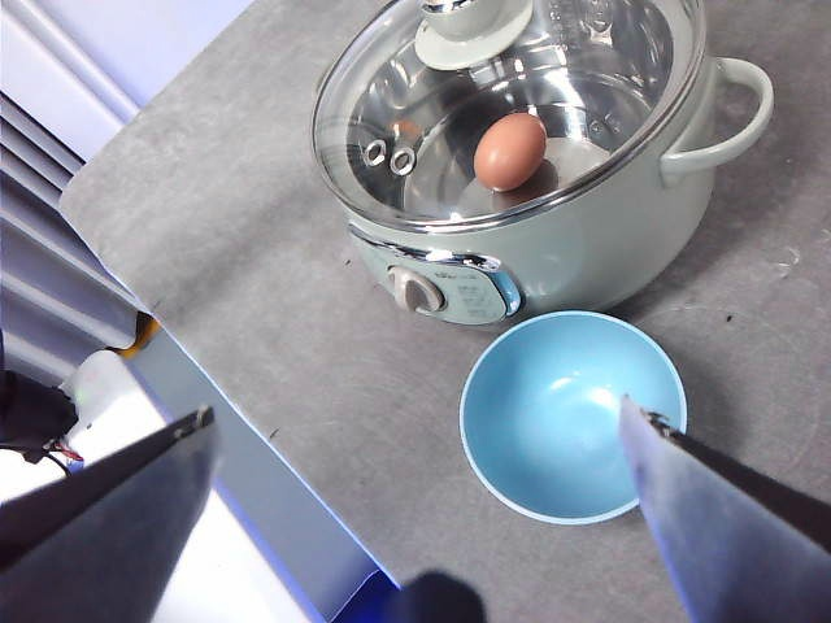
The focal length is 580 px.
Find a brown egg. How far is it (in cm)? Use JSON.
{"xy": [509, 155], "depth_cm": 38.6}
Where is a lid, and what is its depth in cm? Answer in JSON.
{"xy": [616, 57], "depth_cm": 38.5}
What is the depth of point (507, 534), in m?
0.351
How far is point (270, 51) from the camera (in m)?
0.745
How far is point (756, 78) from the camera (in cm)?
29.2
